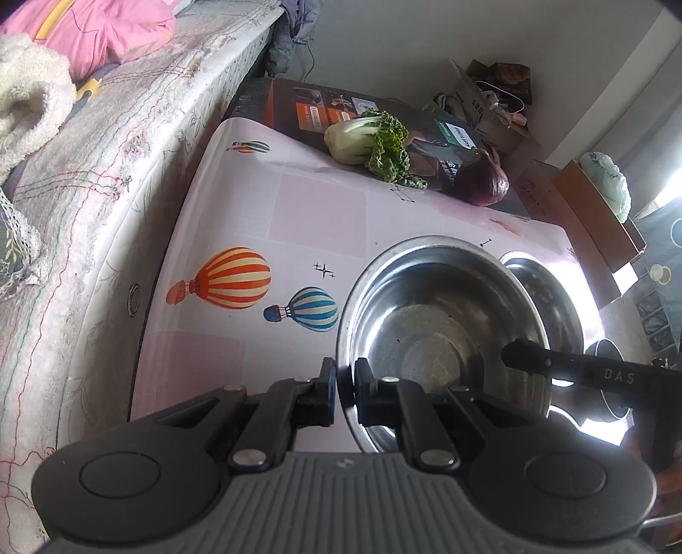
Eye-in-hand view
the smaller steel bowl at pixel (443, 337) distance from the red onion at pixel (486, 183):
401 millimeters
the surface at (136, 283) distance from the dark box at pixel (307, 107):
438 millimeters
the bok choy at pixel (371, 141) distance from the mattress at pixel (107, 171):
349 millimeters
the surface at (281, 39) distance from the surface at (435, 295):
1477 millimeters
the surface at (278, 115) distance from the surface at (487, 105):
1247 millimeters
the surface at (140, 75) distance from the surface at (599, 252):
1220 millimeters
